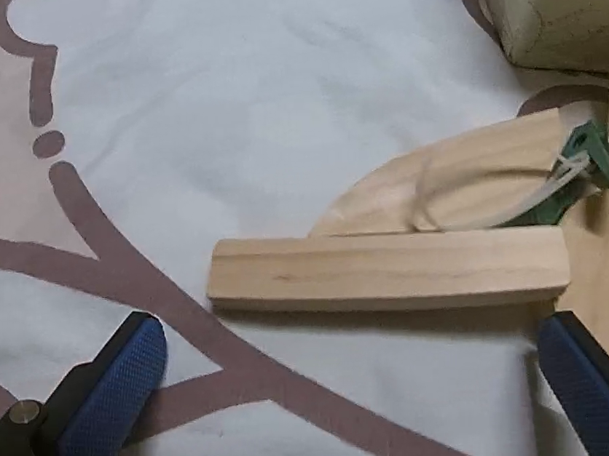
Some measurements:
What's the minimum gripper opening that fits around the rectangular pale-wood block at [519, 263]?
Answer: 1.9cm.
